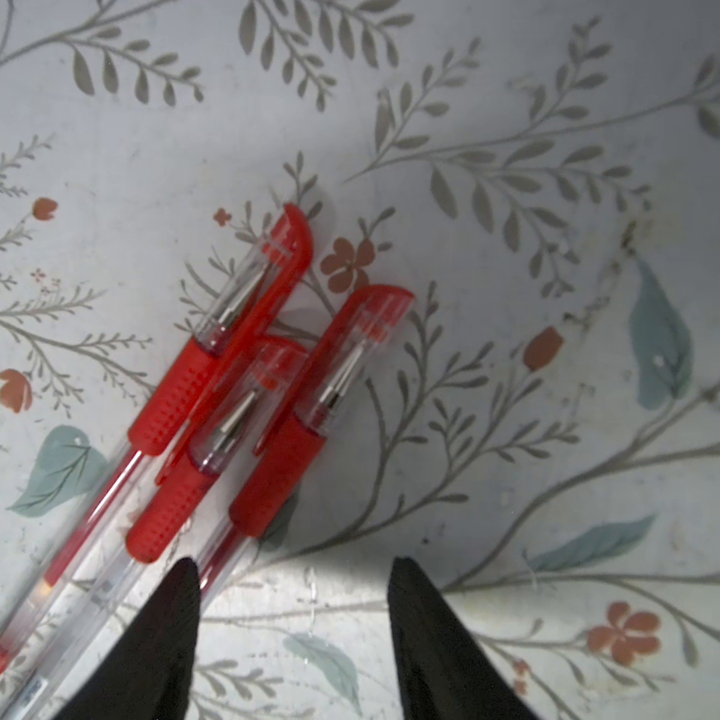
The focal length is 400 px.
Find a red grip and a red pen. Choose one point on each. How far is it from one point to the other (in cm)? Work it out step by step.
Red grip: pixel (296, 446), depth: about 9.6 cm
Red pen: pixel (240, 316), depth: about 9.4 cm
Difference in the image plane: about 3.1 cm
Depth difference = 9.6 - 9.4 = 0.2 cm
Total distance = sqrt(difference in the image plane^2 + depth difference^2) = sqrt(3.1^2 + 0.2^2) = 3.1 cm
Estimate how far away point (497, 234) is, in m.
0.091
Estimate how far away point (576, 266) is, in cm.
9.0
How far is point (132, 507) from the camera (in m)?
0.111
